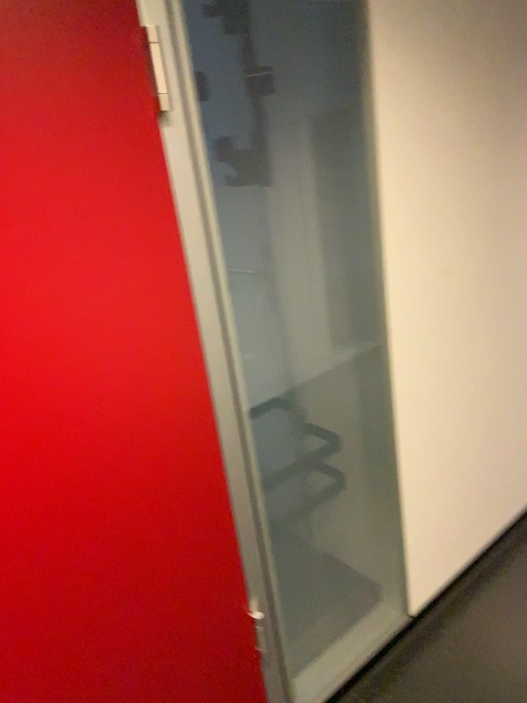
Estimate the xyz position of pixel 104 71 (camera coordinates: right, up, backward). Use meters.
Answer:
(-0.23, 0.40, -0.87)

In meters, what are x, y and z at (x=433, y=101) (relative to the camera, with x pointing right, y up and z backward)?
(0.42, 0.59, -1.41)

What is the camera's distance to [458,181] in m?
1.54

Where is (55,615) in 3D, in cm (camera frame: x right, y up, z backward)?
(-34, -45, -96)

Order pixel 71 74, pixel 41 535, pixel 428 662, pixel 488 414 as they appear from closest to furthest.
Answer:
pixel 71 74, pixel 41 535, pixel 428 662, pixel 488 414

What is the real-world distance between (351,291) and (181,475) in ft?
2.14

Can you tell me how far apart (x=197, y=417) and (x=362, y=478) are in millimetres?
680

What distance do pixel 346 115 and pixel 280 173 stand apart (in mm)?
331

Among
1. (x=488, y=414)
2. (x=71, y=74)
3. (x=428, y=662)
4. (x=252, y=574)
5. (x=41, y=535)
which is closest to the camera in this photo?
(x=71, y=74)

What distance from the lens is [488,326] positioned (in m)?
1.78

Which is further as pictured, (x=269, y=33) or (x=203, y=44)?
(x=203, y=44)

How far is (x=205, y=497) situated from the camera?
1122 millimetres

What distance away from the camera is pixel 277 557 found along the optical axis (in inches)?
53.1

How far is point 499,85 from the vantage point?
1.60 metres

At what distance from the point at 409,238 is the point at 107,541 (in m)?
0.98

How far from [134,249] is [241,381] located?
1000 millimetres

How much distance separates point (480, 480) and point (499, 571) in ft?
1.00

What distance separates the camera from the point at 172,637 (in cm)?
115

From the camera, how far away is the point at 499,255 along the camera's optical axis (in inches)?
69.3

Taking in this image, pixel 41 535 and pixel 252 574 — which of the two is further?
pixel 252 574

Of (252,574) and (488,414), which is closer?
(252,574)

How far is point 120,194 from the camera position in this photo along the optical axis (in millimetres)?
912

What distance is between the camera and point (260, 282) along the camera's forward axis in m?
1.88
